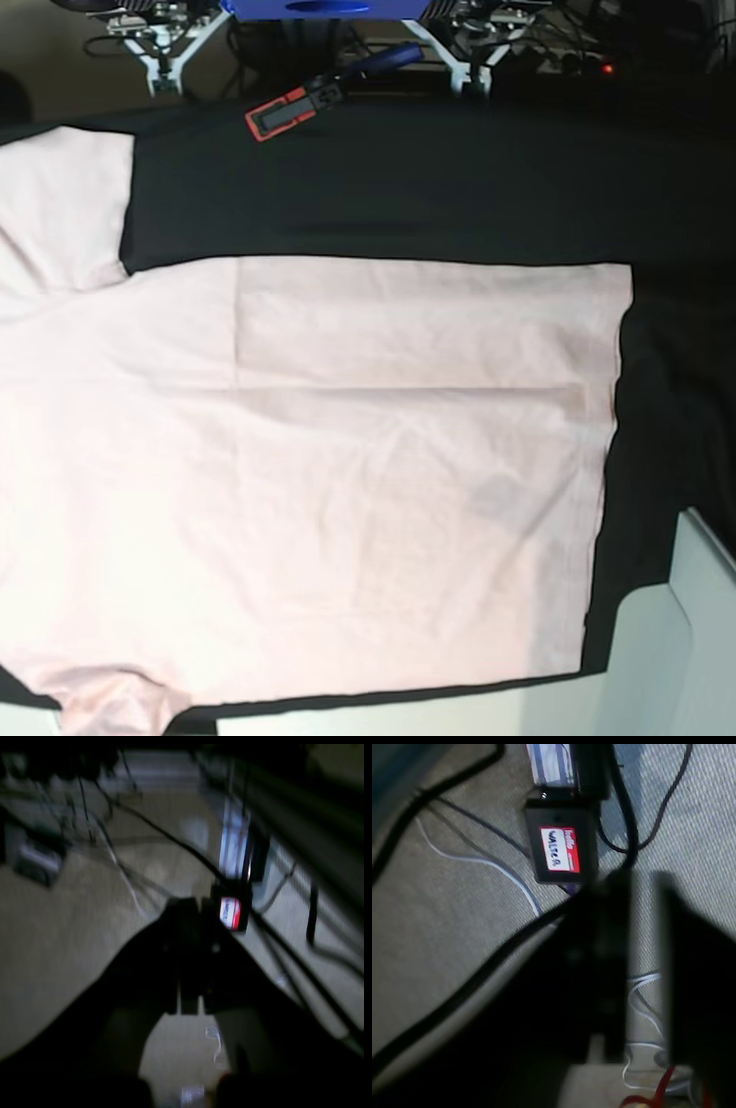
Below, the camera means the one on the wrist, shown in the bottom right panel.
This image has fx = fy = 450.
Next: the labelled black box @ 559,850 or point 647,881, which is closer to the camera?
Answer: the labelled black box @ 559,850
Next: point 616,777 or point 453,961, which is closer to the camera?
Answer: point 616,777
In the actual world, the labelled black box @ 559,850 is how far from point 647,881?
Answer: 26.0 centimeters
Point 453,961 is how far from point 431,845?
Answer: 29.1 centimeters
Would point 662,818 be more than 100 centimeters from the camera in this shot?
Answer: nope
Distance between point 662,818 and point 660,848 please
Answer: 6.1 centimeters
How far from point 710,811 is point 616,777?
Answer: 17.8 centimeters
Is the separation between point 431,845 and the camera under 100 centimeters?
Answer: yep
